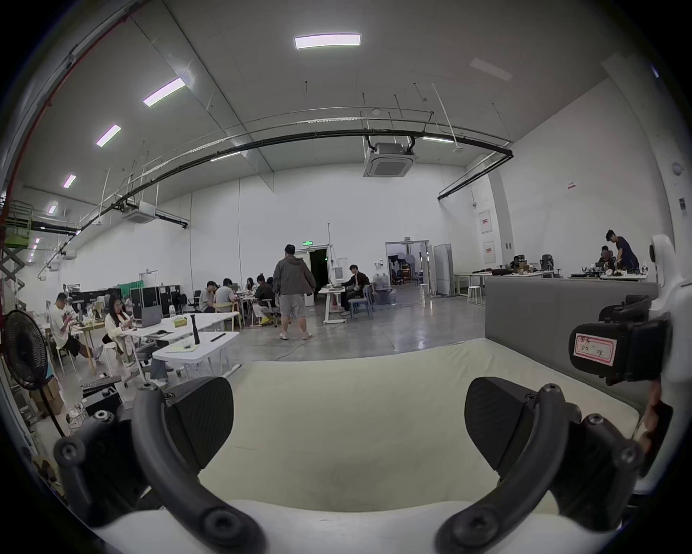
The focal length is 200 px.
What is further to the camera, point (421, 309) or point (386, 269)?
point (386, 269)

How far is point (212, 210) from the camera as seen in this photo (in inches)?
276.67

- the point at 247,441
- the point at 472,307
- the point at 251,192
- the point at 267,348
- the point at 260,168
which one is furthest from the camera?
the point at 251,192

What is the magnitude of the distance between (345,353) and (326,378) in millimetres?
1700

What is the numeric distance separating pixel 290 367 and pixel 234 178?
327.10 inches

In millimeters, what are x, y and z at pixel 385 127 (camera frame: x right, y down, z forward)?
(1092, -4226, 4725)

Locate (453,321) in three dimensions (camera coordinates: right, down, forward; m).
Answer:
(2.170, 0.898, 3.736)

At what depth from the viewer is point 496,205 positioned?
6.158 metres

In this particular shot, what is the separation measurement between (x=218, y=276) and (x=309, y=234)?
399.4 cm

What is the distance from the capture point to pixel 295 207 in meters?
7.187

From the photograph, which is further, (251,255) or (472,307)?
(251,255)

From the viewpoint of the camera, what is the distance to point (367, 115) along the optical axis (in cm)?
437.6

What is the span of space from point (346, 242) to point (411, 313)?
357.8cm

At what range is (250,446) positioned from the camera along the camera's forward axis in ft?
1.884

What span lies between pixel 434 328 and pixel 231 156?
7580 mm

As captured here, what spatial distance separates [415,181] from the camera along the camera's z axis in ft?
24.057

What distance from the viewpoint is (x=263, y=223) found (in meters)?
7.148

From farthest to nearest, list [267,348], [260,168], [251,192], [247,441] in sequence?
[251,192]
[260,168]
[267,348]
[247,441]

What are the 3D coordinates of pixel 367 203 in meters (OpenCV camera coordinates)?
(0.786, -2.736, 7.299)

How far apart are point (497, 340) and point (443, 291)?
19.667ft

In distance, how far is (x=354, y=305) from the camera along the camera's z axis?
5.273 m

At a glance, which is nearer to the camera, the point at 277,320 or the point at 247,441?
the point at 247,441

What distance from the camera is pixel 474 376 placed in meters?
0.930
